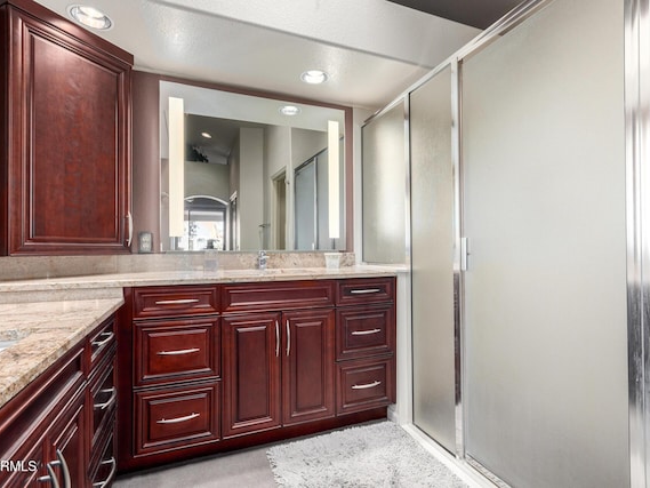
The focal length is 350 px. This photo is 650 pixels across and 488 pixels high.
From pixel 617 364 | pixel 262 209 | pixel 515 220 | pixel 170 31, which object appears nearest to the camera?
pixel 617 364

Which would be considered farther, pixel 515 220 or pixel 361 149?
pixel 361 149

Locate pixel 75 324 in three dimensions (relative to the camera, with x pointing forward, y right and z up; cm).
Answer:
(108, -78, -25)

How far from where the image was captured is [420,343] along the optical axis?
2.13 m

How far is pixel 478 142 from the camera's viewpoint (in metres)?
1.68

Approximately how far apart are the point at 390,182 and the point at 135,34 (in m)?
1.74

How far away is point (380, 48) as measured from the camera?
6.71 feet

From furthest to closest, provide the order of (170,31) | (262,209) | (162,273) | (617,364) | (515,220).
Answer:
(262,209) → (162,273) → (170,31) → (515,220) → (617,364)

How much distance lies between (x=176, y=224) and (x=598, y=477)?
7.85 feet

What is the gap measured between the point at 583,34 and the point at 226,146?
2019 millimetres

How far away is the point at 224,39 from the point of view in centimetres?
187

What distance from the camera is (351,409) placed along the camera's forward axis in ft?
6.97

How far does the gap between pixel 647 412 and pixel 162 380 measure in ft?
6.14

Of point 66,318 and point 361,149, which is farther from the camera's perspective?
point 361,149

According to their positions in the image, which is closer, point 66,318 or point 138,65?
point 66,318

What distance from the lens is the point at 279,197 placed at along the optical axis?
8.54ft

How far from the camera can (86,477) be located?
112 centimetres

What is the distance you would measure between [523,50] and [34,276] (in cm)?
258

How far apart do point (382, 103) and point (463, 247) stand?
1.57m

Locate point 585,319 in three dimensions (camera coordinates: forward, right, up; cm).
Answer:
(121, 90, -26)

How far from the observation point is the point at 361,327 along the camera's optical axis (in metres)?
2.18

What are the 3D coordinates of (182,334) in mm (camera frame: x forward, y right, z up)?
(1756, -725, -458)

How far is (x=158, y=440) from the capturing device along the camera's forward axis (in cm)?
170
